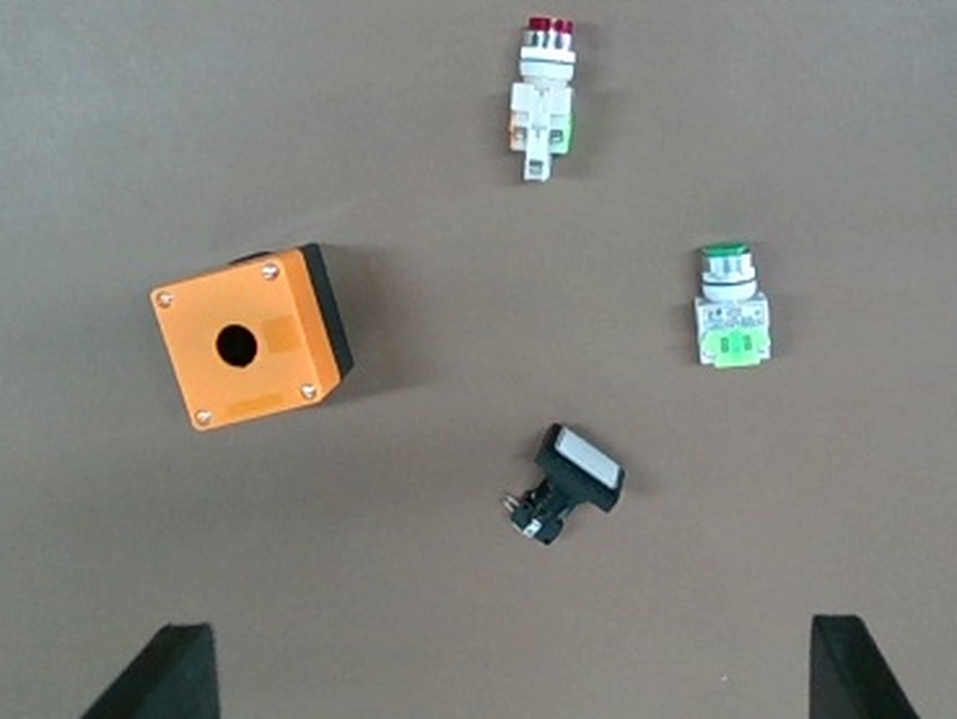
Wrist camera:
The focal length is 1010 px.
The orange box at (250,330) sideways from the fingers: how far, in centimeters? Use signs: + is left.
15.8
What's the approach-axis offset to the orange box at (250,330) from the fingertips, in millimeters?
340
